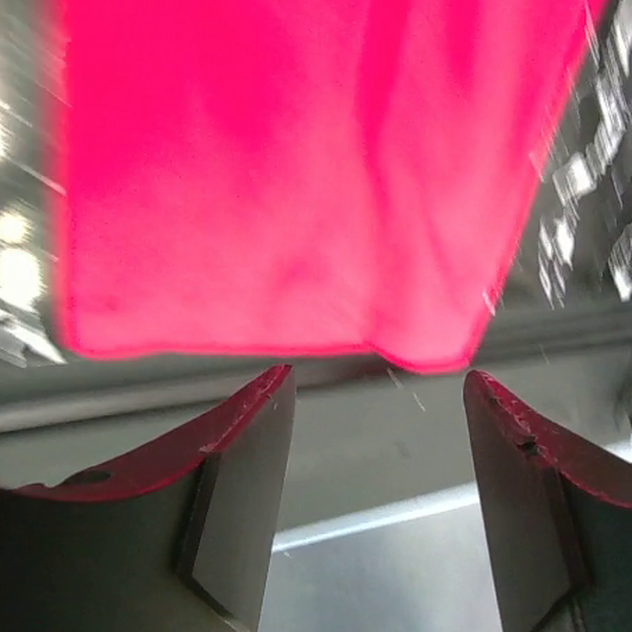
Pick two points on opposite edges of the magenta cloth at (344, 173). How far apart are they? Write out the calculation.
Actual size ≈ 21.7 cm
Edge pixels: (65, 173), (537, 173)
Size in the image = 537 - 65 = 472 px
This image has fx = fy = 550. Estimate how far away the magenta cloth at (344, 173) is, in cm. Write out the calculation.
Distance = focal length × actual size / size in the image = 550 × 21.7 / 472 = 25.3 cm
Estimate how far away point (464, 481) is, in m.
0.401
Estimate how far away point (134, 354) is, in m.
0.257
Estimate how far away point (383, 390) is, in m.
0.328
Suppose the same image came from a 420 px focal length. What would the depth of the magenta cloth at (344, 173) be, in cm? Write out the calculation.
Distance = focal length × actual size / size in the image = 420 × 21.7 / 472 = 19.3 cm
